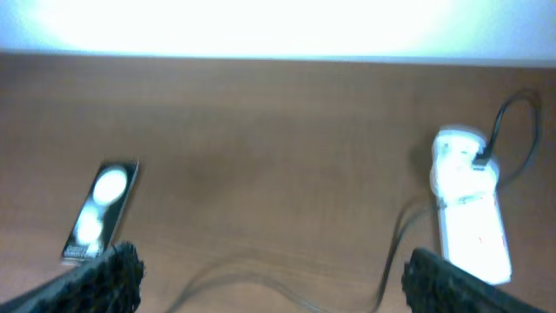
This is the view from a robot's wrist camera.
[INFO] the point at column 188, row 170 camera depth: 46.8 cm
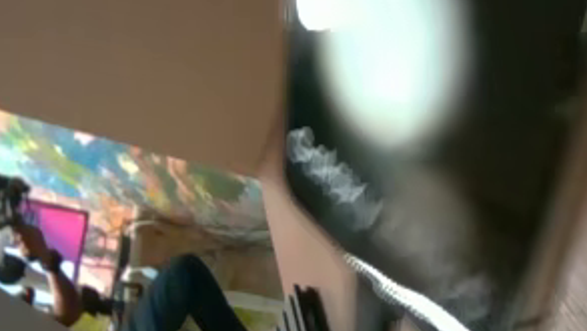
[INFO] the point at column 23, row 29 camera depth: 78.8 cm
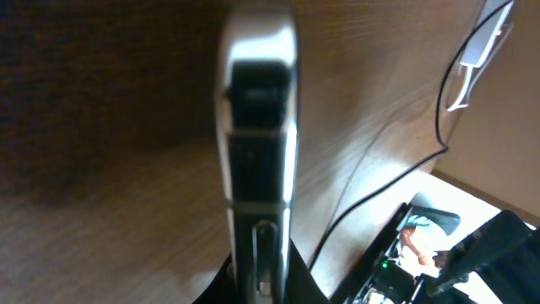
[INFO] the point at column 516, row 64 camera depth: 67.7 cm
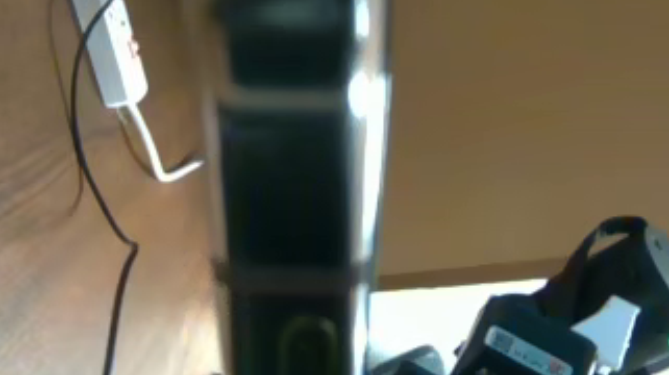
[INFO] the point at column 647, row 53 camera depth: 90.6 cm
